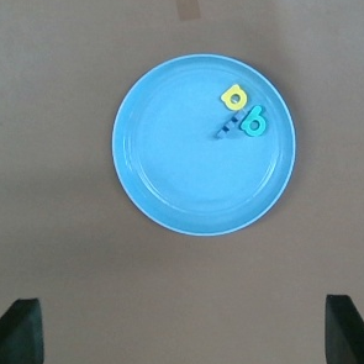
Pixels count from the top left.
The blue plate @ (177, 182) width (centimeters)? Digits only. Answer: 19.8
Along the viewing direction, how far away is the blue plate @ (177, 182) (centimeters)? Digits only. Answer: 53.9
